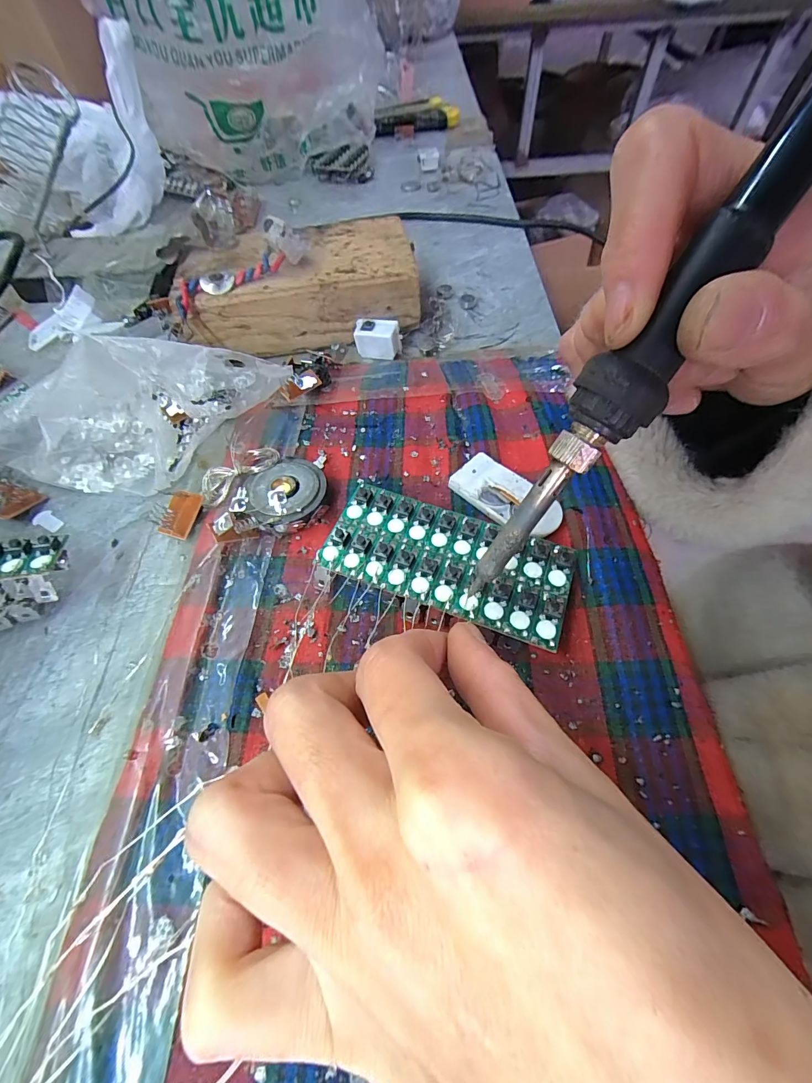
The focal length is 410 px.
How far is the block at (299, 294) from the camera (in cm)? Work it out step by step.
Opposite edges: (183, 321), (421, 292)
Physical size ≈ 15.4 cm
Apparent size = √((421 - 183)² + (321 - 292)²) = 240 px
Depth = focal length × physical size / apparent size = 410 × 15.4 / 240 = 26.3 cm
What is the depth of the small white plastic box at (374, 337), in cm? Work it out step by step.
Opposite edges: (353, 336), (401, 336)
Physical size ≈ 2.9 cm
Apparent size = 401 - 353 = 48 px
Depth = focal length × physical size / apparent size = 410 × 2.9 / 48 = 24.8 cm
